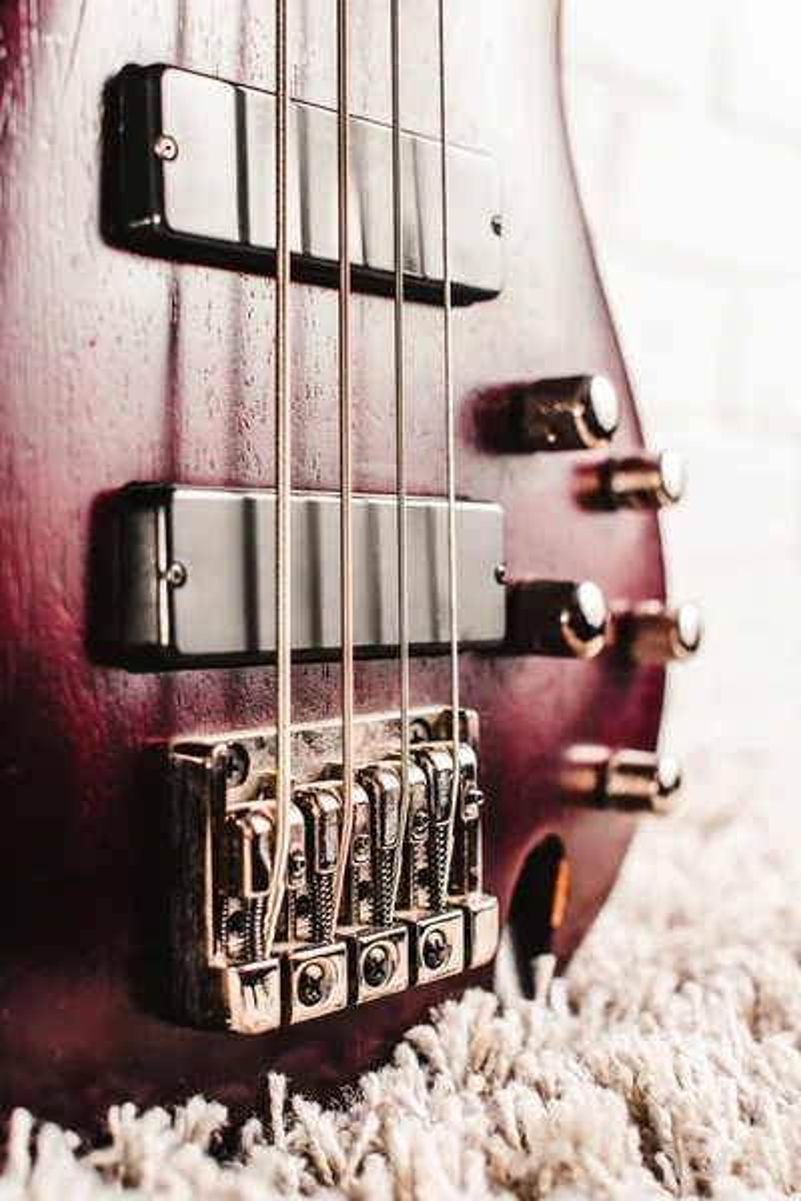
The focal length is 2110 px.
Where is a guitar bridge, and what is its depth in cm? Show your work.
Location: (379, 889)
Edge pixels: (175, 949), (479, 793)
Apparent span = sqrt((479 - 175)^2 + (949 - 793)^2) = 342 px
Physical span: about 7.0 cm
Distance = focal length * physical span / apparent span = 2110 * 7.0 / 342 = 43.2 cm
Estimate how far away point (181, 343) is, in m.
0.428
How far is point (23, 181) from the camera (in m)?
0.406
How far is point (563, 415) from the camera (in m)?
0.499
